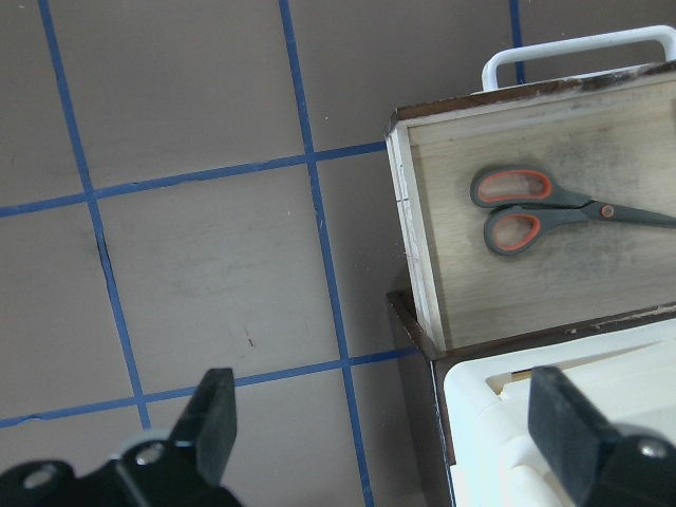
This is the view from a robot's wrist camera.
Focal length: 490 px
Prompt: the depth at the scissors at <528, 206>? [centimetres]
Response: 42.8 cm

Prompt: distance camera the drawer at <407, 233>
[centimetres]
Response: 41.3 cm

Prompt: Find the distance between pixel <477, 252> and the camera. [centimetres]
Response: 43.3 cm

Prompt: How much distance lies between the drawer at <407, 233> and the scissors at <528, 206>, point to point? [centimetres]
Response: 11.1 cm

Prompt: Does the camera see pixel <458, 395> at a greater distance than pixel <3, 465>?
Response: no

Prompt: Please report the distance between the lens and pixel <133, 210>. [centimetres]
Response: 53.2 cm

